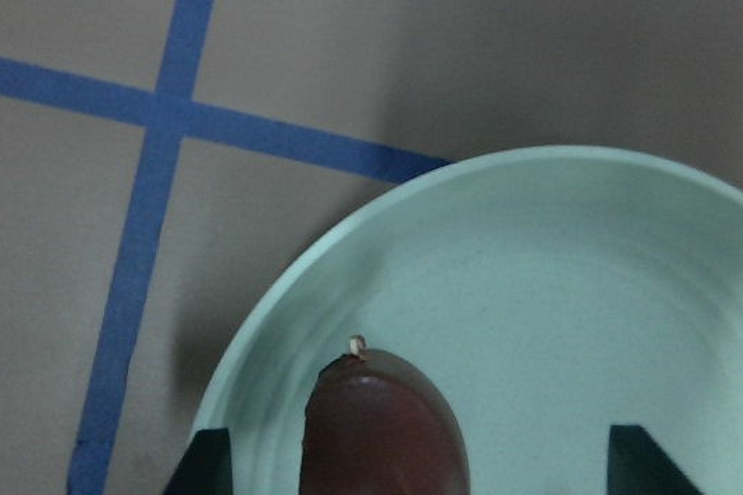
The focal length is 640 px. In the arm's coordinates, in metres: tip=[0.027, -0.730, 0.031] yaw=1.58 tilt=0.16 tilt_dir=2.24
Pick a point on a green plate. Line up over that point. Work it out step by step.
Green plate: pixel (576, 291)
Where the gripper would land: (415, 444)
Gap right in the image ≈ 0.052 m
Gap up in the image ≈ 0.035 m
Image right, in the arm's axes = (cos(yaw), sin(yaw)) = (cos(1.58), sin(1.58)) = (-0.009, 1.000)
Image up, in the arm's axes = (-sin(yaw), cos(yaw)) = (-1.000, -0.009)
Move = gap right × image right + gap up × image up = 0.052 × (-0.009, 1.000) + 0.035 × (-1.000, -0.009) = (-0.035, 0.052) m
New position = tip + move = (0.027, -0.730) + (-0.035, 0.052) = (-0.008, -0.678) m
Length of the move = √((-0.035)² + 0.052²) = 0.063 m
Lined up already (within 0.02 m)? 0.063 ≥ 0.02, so no
